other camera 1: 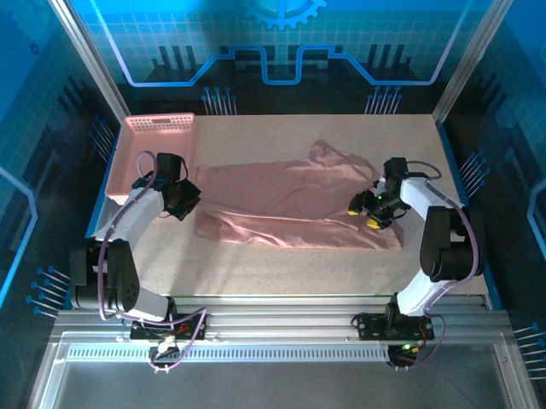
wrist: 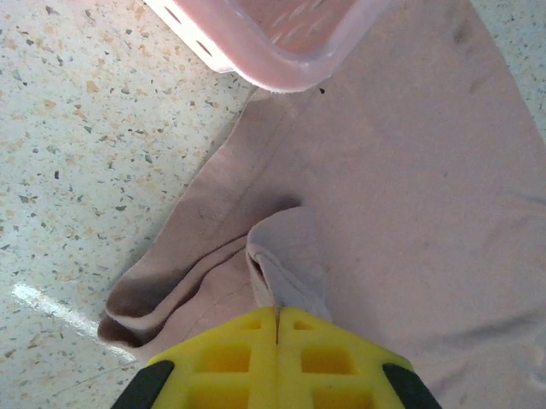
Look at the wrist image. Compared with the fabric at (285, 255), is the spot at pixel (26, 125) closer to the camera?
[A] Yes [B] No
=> [A] Yes
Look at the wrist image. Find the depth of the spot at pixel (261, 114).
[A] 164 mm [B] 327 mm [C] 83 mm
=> [A] 164 mm
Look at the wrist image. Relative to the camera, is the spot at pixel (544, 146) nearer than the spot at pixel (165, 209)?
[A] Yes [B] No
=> [B] No
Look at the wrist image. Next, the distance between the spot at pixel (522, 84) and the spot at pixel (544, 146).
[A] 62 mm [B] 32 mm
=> [A] 62 mm
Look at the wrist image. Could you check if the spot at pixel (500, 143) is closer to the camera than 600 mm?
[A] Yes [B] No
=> [A] Yes
